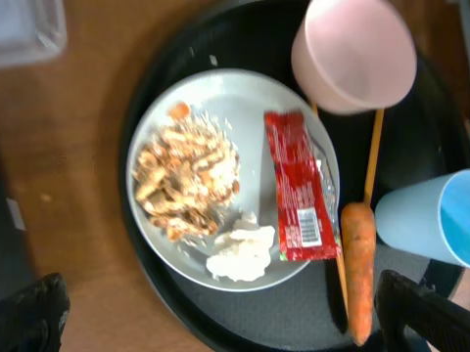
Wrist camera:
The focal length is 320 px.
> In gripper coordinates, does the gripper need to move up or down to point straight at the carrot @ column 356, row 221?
Down
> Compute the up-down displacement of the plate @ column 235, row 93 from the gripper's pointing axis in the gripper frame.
1.2 centimetres up
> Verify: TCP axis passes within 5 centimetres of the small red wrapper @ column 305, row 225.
No
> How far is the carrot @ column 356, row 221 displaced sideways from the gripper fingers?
12.0 centimetres right
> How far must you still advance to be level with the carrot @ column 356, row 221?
17.0 centimetres
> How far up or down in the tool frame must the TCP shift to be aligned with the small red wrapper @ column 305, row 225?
8.8 centimetres down
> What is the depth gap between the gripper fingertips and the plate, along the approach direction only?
22.6 centimetres
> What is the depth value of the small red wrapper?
27.8 centimetres
